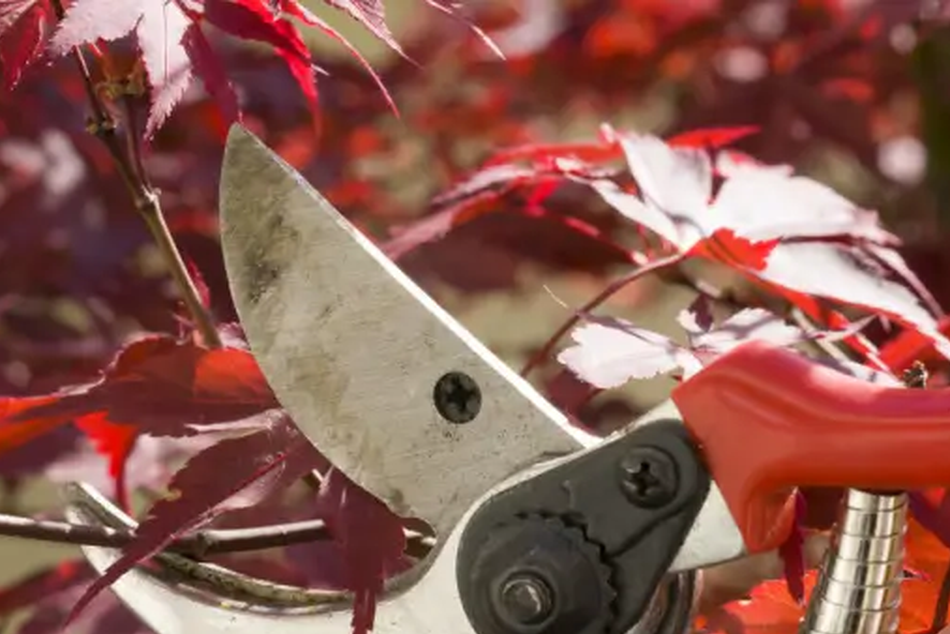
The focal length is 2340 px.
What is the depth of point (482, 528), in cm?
28.6
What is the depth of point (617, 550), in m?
0.28
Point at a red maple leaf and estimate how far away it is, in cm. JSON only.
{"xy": [100, 404], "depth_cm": 30.8}
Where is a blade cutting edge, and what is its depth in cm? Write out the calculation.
Position in the image: (370, 351)
Edge pixels: (223, 164), (493, 483)
Apparent size = sqrt((493 - 223)^2 + (483 - 164)^2) = 418 px
True size ≈ 5.1 cm
Distance from the camera = focal length * true size / apparent size = 2340 * 5.1 / 418 = 28.6 cm
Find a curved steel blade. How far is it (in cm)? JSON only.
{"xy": [302, 627], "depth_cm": 29.2}
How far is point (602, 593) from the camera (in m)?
0.28
